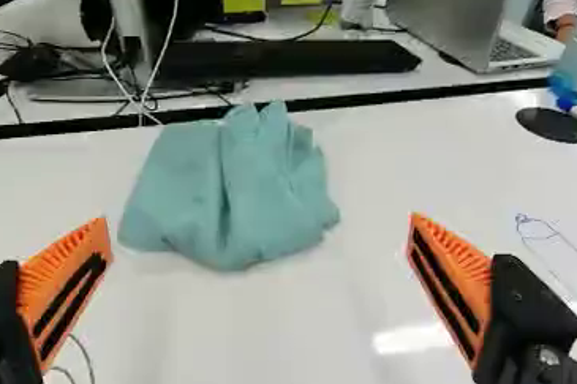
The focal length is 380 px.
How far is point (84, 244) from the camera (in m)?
0.158
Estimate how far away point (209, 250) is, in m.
0.329
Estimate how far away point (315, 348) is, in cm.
27.7
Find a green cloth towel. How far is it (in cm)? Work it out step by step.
Position in the image: (231, 192)
Edge pixels: (122, 220), (325, 164)
Apparent size = √((325 - 122)² + (220 - 164)²) = 211 px
Actual size ≈ 21.7 cm
Depth = focal length · actual size / apparent size = 380 · 21.7 / 211 = 39.1 cm
